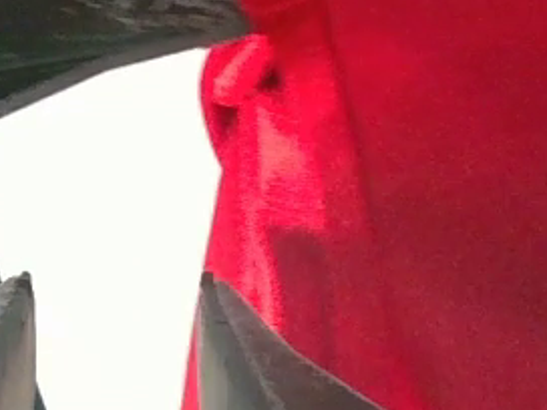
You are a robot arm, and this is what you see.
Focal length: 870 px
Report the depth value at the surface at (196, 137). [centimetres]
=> 21 centimeters
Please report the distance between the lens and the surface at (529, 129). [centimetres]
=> 14 centimeters
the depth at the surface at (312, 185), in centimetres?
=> 16 centimeters
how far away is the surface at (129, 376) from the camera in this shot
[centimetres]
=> 24 centimeters
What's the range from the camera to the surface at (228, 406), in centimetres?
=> 11 centimeters
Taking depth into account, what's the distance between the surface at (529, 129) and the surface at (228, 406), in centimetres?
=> 6 centimeters
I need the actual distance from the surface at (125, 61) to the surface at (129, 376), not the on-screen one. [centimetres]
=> 12 centimeters
